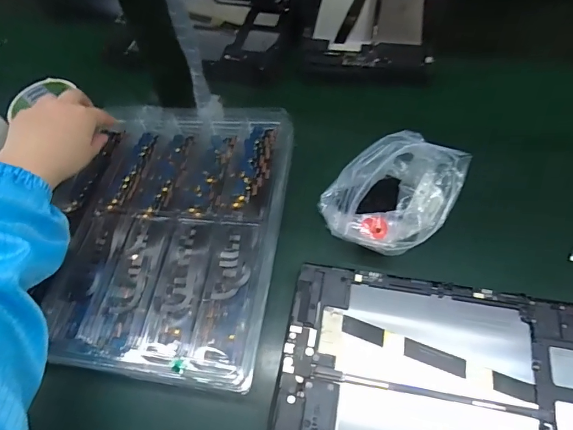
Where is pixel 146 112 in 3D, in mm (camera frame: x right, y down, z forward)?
(-166, -120, 478)

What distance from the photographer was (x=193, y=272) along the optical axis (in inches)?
13.78

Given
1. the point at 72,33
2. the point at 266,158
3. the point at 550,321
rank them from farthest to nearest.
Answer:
the point at 72,33
the point at 266,158
the point at 550,321

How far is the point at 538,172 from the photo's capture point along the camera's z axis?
1.752ft

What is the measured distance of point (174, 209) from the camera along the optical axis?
39.1 centimetres

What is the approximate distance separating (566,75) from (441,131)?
150 millimetres

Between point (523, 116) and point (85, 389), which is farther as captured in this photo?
point (523, 116)

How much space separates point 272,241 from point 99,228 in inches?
6.54

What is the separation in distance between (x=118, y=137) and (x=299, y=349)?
1.002 ft

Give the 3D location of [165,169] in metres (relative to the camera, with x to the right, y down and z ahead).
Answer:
(-0.126, -0.048, 0.421)

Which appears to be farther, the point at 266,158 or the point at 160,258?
the point at 266,158

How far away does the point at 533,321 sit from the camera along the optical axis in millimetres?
327

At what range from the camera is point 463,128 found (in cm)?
52.4

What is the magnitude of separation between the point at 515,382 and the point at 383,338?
9.7 cm

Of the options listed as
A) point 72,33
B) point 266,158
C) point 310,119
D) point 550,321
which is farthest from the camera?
point 72,33

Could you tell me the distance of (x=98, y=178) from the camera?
0.417 metres

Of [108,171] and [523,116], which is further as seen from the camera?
[523,116]

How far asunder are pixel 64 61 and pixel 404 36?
5.242ft

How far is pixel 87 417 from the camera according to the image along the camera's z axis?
342 millimetres

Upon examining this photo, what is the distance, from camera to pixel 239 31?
538mm

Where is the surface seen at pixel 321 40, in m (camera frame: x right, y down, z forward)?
(0.043, -0.218, 0.518)

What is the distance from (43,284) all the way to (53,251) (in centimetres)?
3.6

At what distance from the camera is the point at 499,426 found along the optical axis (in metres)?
0.299
